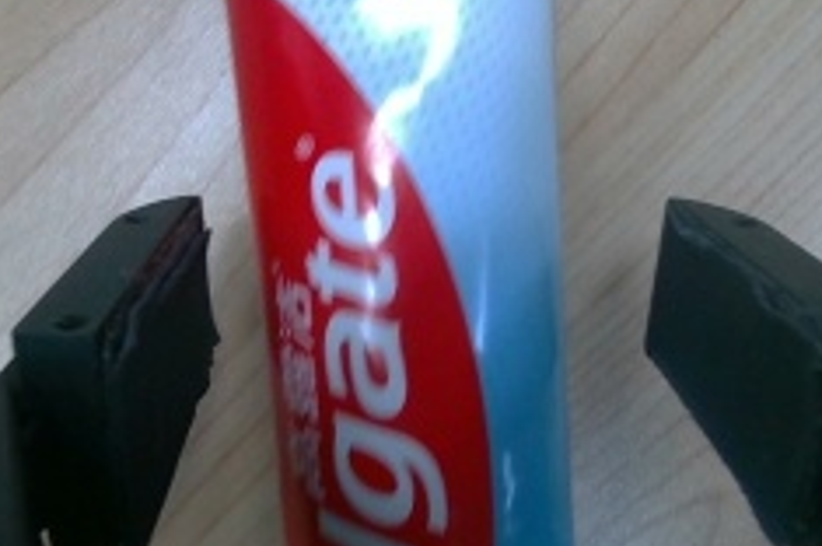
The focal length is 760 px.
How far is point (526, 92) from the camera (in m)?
0.090
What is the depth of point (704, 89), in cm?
11.9
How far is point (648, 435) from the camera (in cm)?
12.3
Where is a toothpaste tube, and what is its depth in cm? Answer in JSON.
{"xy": [397, 246], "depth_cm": 8.7}
